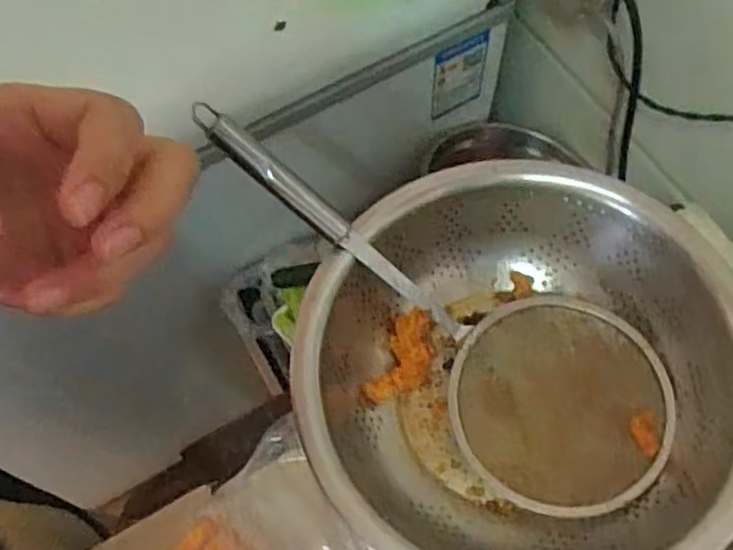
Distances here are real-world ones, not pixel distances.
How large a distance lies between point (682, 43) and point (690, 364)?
1.174 ft

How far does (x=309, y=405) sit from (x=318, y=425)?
1.2cm

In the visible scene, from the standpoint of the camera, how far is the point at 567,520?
431 mm

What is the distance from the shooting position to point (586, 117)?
913mm

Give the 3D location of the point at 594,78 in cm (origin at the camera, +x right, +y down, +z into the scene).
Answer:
(27.1, -23.4, 84.2)

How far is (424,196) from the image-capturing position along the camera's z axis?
47.4 cm

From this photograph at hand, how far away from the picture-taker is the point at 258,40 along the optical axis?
67.5cm

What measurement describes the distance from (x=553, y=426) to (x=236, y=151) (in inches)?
10.64

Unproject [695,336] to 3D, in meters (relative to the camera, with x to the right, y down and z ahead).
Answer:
(0.210, 0.039, 0.452)

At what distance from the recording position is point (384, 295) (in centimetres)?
49.4

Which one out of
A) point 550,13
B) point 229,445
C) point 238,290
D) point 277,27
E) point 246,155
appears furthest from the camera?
point 238,290

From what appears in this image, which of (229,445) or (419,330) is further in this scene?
(229,445)

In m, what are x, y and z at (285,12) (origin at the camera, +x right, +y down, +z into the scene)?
(-0.077, -0.249, 0.672)

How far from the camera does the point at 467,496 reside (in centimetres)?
45.4

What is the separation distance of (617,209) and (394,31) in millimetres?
316

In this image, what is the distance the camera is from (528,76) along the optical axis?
2.779 feet

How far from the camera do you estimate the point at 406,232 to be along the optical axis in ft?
1.63

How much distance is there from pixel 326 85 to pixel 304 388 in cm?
36.3

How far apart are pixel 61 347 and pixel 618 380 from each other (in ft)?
2.27

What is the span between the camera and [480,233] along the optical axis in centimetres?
49.6

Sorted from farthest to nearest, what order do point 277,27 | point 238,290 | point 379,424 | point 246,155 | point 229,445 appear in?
1. point 238,290
2. point 277,27
3. point 229,445
4. point 379,424
5. point 246,155

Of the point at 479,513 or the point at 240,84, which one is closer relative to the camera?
the point at 479,513
